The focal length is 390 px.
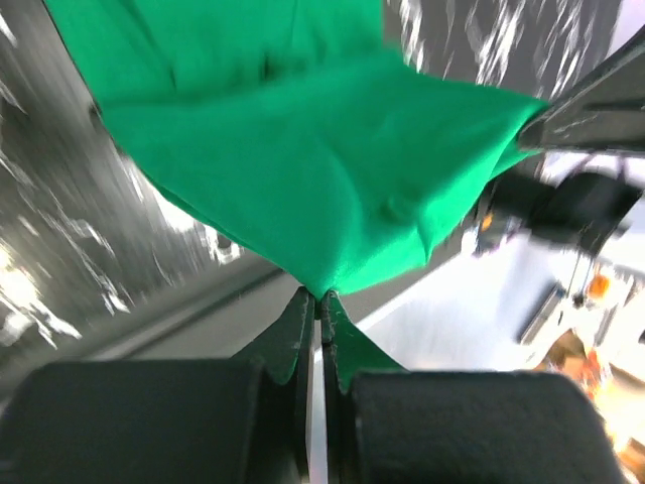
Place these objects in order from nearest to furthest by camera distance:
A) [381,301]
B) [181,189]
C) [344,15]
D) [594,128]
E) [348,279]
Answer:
1. [348,279]
2. [181,189]
3. [594,128]
4. [344,15]
5. [381,301]

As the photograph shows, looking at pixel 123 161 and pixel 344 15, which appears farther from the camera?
pixel 344 15

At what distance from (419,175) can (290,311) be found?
0.12 meters

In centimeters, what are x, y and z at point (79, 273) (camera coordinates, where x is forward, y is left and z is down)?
(25.4, 16.0, 1.8)

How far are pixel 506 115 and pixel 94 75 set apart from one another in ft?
0.75

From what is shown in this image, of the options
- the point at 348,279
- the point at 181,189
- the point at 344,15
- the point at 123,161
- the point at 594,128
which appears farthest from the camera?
the point at 344,15

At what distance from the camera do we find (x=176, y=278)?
0.976 feet

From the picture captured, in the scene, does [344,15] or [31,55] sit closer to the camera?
[31,55]

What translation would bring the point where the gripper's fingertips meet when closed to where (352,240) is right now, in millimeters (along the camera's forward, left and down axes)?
(20, -14, -22)

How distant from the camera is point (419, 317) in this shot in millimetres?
533

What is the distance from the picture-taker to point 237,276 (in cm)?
33.0

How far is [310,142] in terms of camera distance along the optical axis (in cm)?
22.8

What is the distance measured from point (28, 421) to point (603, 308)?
124.9 cm

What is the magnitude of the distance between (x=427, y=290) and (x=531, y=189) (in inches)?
6.92

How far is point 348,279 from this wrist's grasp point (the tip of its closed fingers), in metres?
0.02

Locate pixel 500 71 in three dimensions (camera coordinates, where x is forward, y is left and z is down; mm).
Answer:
(424, -192, -190)

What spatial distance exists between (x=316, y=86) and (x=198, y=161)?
111 mm

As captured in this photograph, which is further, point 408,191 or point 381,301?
point 381,301

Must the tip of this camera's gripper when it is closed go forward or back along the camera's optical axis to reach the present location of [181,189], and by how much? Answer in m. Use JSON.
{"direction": "forward", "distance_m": 0.036}

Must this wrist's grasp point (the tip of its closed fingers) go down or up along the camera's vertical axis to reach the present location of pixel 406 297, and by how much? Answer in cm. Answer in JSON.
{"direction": "down", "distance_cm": 4.6}

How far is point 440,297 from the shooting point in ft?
1.79

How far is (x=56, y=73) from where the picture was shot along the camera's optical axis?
0.20 m

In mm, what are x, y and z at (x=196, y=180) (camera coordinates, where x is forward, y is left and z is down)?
(188, 61, -31)

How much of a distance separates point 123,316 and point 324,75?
8.85 inches

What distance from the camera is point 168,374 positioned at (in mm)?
33

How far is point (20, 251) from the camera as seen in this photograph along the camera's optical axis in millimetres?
229

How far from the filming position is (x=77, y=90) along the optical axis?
0.21 m
